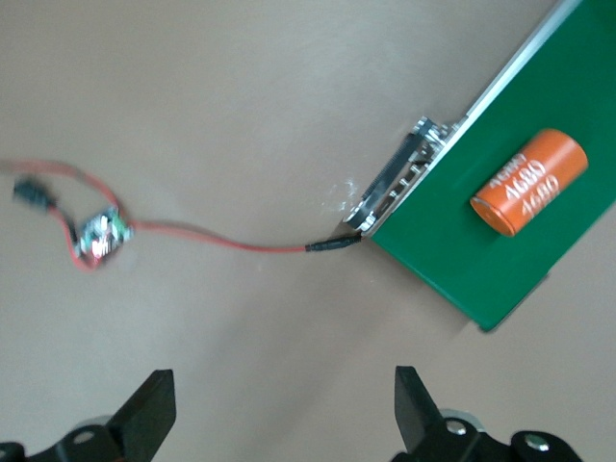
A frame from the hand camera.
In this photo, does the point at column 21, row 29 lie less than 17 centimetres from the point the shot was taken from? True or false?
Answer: False
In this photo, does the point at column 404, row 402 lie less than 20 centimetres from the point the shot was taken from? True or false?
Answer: True
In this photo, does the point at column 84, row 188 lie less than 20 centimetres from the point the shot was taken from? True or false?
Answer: False
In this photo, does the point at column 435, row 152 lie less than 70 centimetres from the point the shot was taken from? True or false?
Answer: True
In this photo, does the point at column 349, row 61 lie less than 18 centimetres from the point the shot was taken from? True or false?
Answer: False
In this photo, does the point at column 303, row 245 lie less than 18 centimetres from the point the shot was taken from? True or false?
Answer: False
